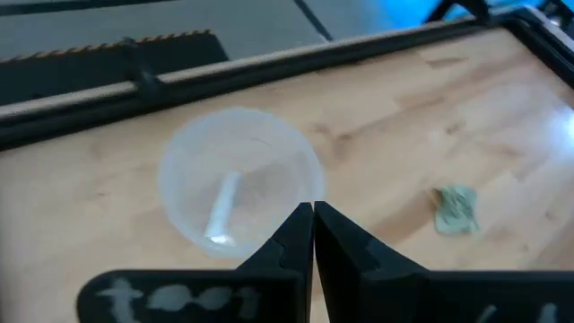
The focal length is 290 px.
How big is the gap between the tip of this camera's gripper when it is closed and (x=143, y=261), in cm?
17.3

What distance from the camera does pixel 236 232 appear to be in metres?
0.250

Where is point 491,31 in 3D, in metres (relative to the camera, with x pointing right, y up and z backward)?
(0.405, 0.268, -0.577)

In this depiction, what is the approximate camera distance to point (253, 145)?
0.973 feet

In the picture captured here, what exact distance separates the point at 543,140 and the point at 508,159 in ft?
0.336

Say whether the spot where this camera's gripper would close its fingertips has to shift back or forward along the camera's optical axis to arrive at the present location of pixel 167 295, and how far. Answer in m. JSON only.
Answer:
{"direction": "back", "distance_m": 0.075}

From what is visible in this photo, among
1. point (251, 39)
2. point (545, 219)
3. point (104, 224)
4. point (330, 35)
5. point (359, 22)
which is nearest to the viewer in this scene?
point (104, 224)

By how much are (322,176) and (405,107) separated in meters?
0.177

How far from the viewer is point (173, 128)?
281mm

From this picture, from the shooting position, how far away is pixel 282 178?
0.288 meters

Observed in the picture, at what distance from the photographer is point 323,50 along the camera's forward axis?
0.381 meters

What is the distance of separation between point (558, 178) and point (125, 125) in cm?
55.3

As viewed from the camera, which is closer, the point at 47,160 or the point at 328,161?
the point at 47,160

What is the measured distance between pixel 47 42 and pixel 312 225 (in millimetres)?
1777

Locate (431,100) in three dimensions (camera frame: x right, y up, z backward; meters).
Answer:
(0.205, 0.093, -0.414)

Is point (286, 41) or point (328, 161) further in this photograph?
point (286, 41)

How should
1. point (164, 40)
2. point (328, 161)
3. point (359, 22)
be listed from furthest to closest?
point (359, 22) > point (164, 40) > point (328, 161)

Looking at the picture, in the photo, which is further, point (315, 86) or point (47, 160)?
point (315, 86)

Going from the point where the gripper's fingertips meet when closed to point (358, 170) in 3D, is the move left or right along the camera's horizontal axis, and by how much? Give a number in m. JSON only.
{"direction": "right", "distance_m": 0.065}

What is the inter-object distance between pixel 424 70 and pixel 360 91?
140 millimetres

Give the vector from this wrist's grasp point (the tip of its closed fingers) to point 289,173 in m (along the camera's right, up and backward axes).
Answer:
(-0.010, 0.011, -0.183)

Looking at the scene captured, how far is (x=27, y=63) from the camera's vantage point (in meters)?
1.163

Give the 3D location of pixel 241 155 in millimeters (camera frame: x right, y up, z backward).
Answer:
(-47, 9, -288)

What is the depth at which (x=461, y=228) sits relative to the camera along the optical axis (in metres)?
0.315

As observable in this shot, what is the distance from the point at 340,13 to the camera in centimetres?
209.2

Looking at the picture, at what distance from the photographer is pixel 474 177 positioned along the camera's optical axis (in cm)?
36.2

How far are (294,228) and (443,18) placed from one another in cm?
67.1
